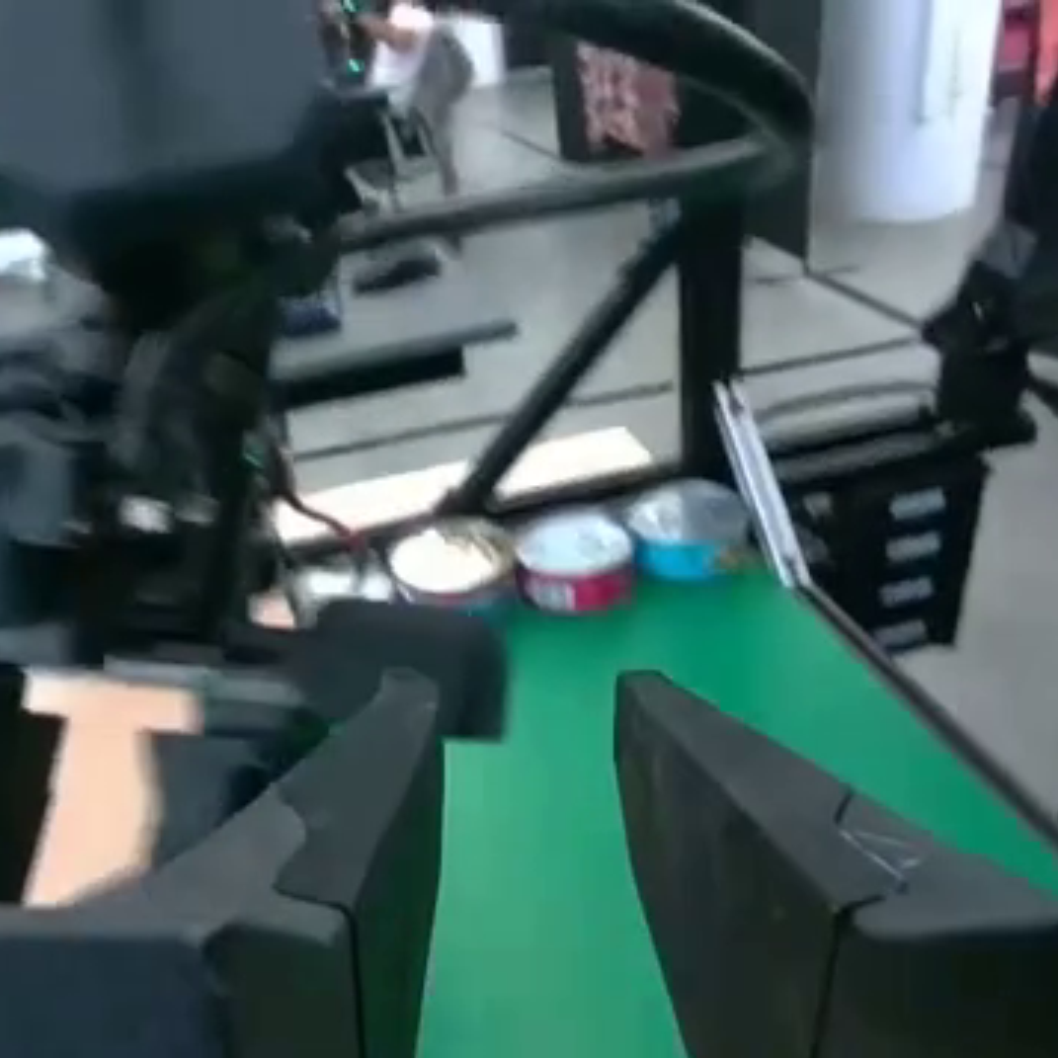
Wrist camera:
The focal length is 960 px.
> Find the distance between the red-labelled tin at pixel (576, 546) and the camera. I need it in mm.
663 mm.
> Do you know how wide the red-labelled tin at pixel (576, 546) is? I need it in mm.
76 mm.
